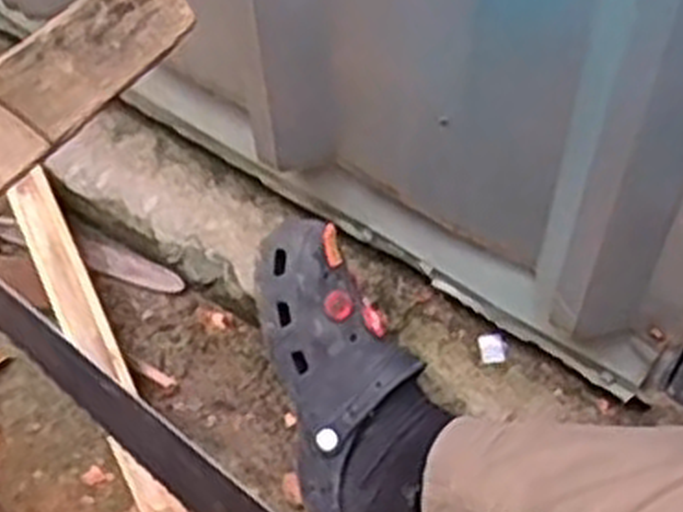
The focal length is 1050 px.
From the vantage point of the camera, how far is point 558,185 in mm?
666

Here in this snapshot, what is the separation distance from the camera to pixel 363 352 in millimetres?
778

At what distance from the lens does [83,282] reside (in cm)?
91.2

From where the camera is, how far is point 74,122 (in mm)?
466

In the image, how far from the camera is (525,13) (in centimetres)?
59.9

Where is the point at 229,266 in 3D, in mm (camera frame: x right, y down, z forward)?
(-92, 10, 912)

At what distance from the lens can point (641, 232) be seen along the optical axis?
2.127 ft

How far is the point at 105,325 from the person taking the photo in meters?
0.898

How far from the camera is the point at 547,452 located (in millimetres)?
695

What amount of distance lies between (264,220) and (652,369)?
356 millimetres

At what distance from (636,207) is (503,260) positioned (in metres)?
0.154

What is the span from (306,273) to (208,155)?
0.735 ft

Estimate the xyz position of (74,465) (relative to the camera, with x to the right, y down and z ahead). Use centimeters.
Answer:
(-21.4, 17.1, 87.1)

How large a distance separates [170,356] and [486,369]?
0.283m

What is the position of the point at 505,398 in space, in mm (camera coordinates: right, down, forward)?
(131, 114, 823)

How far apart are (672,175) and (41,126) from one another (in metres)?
0.340

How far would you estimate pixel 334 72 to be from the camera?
0.733 meters

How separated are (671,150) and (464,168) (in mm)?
176
